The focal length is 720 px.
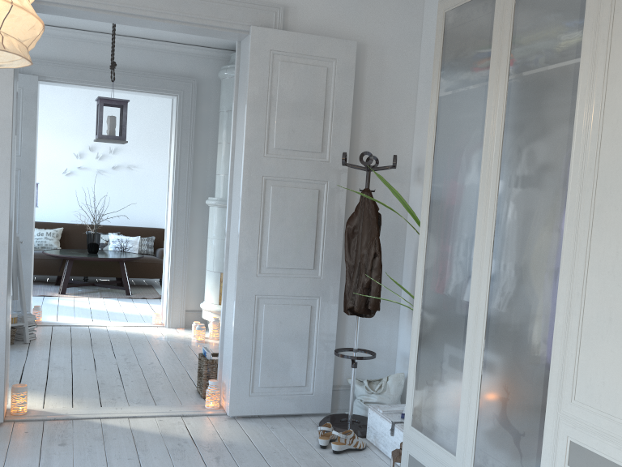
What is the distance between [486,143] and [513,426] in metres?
2.35

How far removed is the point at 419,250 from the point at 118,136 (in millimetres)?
3216

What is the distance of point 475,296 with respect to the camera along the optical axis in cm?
253

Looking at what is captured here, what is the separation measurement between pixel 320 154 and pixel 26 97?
3558 mm

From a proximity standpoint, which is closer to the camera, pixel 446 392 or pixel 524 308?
pixel 524 308

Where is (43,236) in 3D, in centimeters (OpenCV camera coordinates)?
(-379, 4, 1016)

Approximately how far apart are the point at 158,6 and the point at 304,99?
98 centimetres

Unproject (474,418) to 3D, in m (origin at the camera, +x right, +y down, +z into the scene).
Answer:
(0.57, 0.65, 2.49)

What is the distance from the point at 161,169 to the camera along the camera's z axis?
11097mm

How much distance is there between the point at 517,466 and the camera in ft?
13.2

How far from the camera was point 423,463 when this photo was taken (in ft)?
9.24

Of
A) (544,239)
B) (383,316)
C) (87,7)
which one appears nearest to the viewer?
(87,7)

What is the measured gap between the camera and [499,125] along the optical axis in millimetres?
2454

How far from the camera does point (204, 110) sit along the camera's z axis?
23.9ft

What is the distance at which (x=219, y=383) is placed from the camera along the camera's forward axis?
467 cm

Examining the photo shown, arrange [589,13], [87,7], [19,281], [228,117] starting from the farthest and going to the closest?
1. [228,117]
2. [19,281]
3. [87,7]
4. [589,13]

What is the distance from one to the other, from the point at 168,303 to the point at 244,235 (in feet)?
10.5

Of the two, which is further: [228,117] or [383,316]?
[228,117]

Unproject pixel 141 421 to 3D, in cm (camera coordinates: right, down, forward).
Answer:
(-100, 111, 419)

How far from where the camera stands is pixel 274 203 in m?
4.35

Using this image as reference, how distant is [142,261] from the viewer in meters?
10.1

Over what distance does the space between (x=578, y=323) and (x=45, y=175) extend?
979 cm

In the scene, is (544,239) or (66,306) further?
(66,306)
